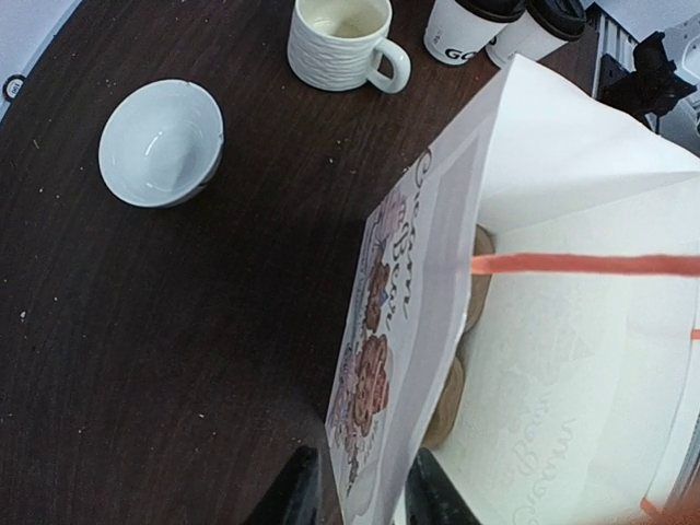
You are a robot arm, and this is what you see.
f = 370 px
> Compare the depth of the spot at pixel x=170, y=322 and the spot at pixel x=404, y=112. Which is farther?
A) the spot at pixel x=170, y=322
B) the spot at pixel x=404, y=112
B
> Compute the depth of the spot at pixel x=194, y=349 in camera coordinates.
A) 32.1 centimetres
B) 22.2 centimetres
A
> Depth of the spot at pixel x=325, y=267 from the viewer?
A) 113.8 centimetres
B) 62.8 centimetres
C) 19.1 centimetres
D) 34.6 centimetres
D
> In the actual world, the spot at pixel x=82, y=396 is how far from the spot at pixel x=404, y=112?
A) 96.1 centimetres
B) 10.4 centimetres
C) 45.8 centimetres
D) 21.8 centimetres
C
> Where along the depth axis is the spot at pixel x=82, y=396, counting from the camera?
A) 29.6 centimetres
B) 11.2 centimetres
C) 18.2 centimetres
A
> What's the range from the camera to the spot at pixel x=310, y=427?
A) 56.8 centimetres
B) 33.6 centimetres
B
